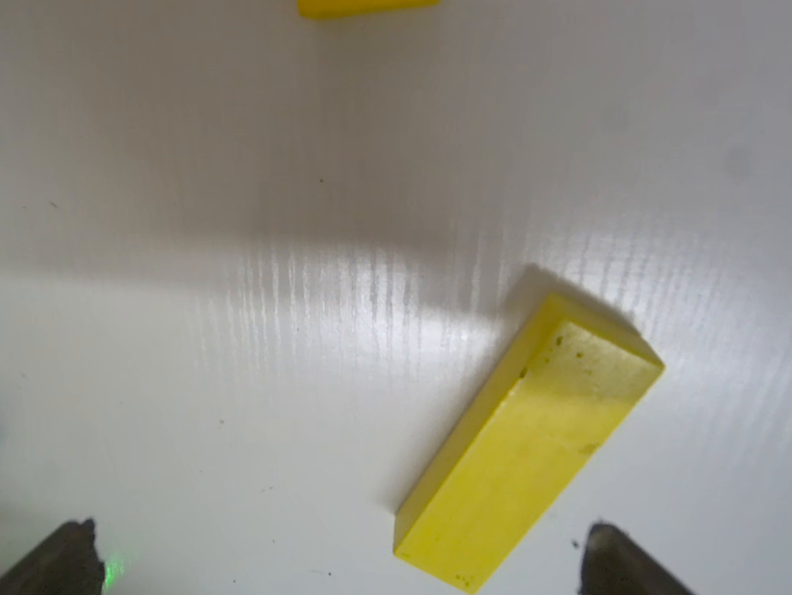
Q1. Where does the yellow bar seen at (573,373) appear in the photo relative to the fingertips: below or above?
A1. In the photo, the yellow bar seen at (573,373) is above the fingertips.

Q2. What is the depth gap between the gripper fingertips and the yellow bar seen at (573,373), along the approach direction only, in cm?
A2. I'd say 3.5 cm.

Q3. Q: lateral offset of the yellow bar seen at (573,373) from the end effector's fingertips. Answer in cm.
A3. Around 5.7 cm right.

